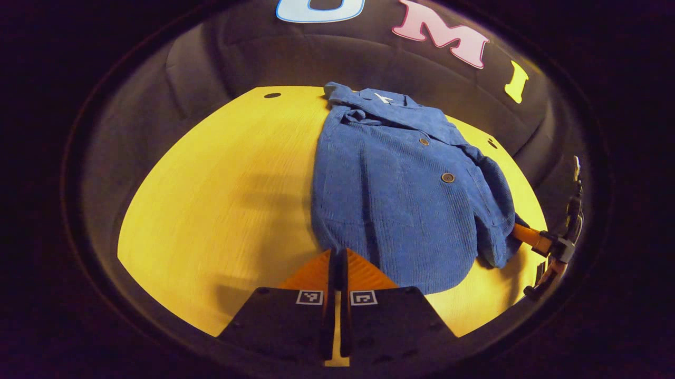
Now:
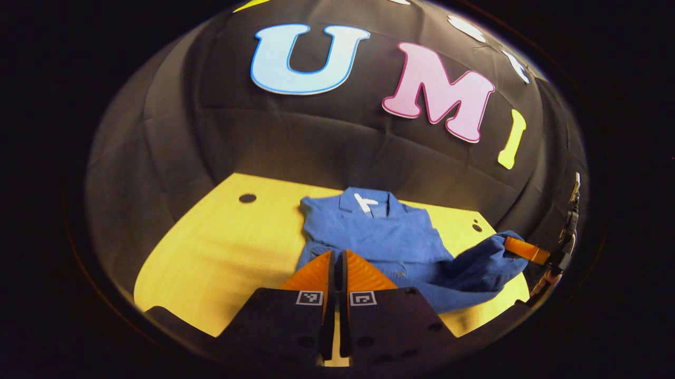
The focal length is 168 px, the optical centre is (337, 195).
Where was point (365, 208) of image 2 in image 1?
[383, 100]
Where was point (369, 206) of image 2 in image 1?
[387, 100]
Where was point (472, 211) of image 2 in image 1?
[486, 133]
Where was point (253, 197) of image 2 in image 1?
[277, 94]
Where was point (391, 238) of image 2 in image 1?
[410, 120]
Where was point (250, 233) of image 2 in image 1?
[276, 116]
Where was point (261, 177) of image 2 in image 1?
[283, 85]
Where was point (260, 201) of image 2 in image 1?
[284, 96]
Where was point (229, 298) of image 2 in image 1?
[249, 158]
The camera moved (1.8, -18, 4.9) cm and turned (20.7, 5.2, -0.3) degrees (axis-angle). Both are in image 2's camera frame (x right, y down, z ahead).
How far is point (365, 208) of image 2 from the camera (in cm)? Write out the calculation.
Match in image 1: (383, 100)
Lens distortion: too large to triangulate
Depth by eye ≈ 46.9 cm
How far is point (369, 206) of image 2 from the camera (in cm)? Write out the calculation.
Match in image 1: (387, 100)
Lens distortion: too large to triangulate
Depth by eye ≈ 48.1 cm
